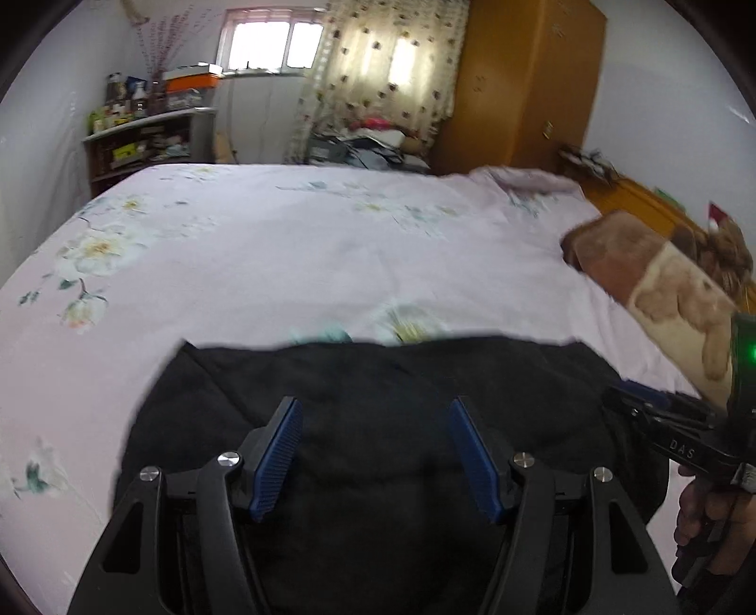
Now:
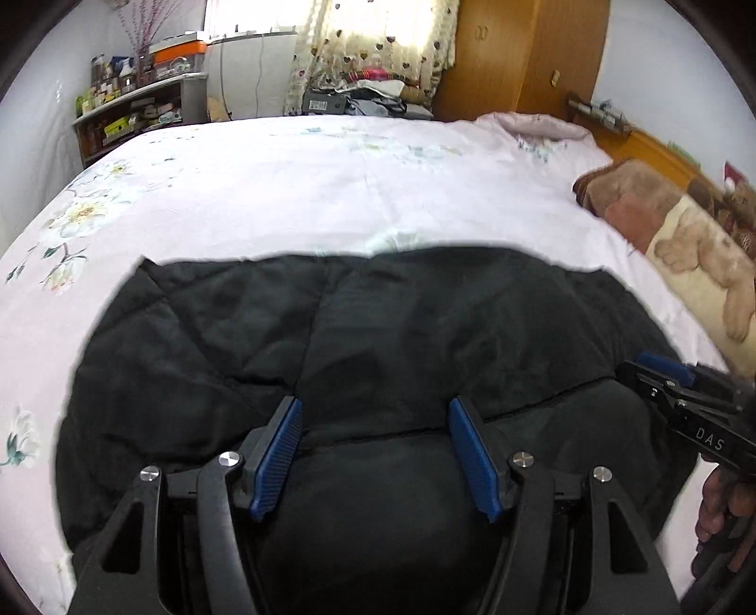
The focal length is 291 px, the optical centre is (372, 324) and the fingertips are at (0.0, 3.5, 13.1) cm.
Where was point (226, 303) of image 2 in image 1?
[263, 384]
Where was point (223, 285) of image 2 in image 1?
[260, 371]
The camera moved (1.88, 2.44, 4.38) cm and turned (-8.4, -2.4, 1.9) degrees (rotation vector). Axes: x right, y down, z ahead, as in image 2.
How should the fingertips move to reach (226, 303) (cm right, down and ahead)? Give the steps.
In image 1: (263, 384)
Lens distortion: too large to triangulate
Depth by eye: about 15.1 cm
Right of the camera: about -8.4 cm
Down from the camera: about -1.2 cm
From the fingertips = (right, down, depth) - fingertips = (-8.4, -1.2, 15.1) - (0.0, 3.5, 13.1) = (-8.4, -4.7, 2.0) cm
Is that point where the fingertips would close? no
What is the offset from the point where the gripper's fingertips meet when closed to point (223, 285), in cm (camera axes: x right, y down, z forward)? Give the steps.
In image 1: (260, 371)
Lens distortion: too large to triangulate
Depth by eye: about 15.7 cm
Right of the camera: about -8.9 cm
Down from the camera: about -2.3 cm
From the fingertips = (right, down, depth) - fingertips = (-8.9, -2.3, 15.7) - (0.0, 3.5, 13.1) = (-8.9, -5.8, 2.6) cm
Is that point where the fingertips would close? no
